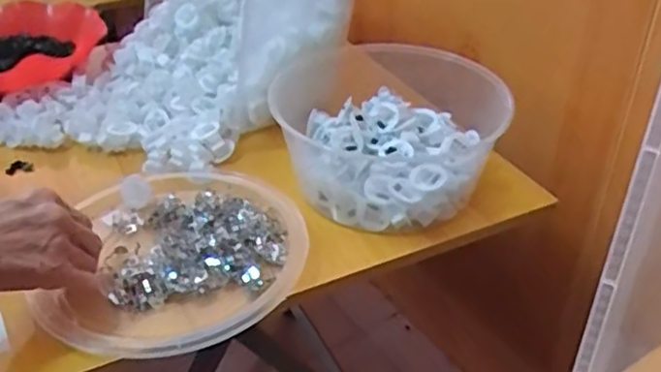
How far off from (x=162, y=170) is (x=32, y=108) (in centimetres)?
20.4

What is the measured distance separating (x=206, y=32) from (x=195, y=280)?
1.434 feet

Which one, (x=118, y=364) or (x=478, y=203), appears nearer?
(x=118, y=364)

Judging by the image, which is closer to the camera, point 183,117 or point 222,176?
point 222,176

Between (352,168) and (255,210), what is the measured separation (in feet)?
0.34

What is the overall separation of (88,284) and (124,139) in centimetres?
27.0

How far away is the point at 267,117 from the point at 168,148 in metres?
0.12

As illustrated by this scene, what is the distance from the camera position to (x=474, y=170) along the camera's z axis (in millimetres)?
622

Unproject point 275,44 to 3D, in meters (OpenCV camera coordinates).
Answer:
(-0.062, -0.161, 0.742)

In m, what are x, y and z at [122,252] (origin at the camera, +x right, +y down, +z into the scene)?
(-0.184, 0.059, 0.579)

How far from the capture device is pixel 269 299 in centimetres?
52.9

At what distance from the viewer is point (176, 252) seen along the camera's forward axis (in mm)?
579

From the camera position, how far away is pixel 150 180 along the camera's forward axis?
0.66 m

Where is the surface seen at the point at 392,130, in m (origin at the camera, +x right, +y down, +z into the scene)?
(0.064, -0.058, 0.676)

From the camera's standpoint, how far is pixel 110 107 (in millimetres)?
808

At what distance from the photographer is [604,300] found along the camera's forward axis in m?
0.35

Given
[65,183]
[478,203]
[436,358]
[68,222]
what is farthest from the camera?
[436,358]

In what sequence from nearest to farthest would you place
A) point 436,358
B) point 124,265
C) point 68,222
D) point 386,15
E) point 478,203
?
1. point 68,222
2. point 124,265
3. point 478,203
4. point 386,15
5. point 436,358

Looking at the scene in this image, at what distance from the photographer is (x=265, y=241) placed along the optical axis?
1.946 feet

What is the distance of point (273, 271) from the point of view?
569 mm

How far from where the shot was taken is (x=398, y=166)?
0.64 meters

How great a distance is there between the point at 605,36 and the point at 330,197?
0.33 metres

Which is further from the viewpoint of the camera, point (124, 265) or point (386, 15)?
point (386, 15)
